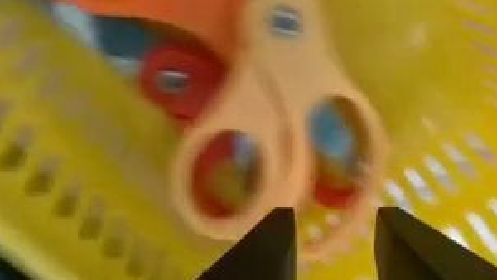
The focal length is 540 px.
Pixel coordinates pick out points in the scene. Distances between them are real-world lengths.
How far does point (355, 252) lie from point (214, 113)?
0.189 ft

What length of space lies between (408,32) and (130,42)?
76 mm

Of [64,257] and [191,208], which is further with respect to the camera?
[191,208]

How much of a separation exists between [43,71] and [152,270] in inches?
2.17

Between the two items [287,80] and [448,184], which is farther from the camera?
[448,184]

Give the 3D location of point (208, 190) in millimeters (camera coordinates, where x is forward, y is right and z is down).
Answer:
(154, -11, 14)

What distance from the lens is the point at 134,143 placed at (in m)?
0.150

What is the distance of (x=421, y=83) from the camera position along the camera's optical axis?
15.7cm

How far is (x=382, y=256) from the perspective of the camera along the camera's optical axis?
9.7 cm

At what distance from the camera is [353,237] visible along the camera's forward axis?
0.501 ft

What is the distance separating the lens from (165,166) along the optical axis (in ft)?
0.512

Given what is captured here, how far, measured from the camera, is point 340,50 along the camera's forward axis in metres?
0.149

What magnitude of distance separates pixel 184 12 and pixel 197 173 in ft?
0.145

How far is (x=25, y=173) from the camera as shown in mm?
114

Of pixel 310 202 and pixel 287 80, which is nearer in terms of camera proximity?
pixel 287 80

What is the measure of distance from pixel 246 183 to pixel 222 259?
74mm

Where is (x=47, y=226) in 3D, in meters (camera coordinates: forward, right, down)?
(0.113, -0.041, 0.018)

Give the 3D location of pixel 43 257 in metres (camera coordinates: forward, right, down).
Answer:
(0.109, -0.040, 0.023)

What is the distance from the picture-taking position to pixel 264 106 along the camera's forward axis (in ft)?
0.448

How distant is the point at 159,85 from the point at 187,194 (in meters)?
0.030

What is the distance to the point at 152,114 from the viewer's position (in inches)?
5.94
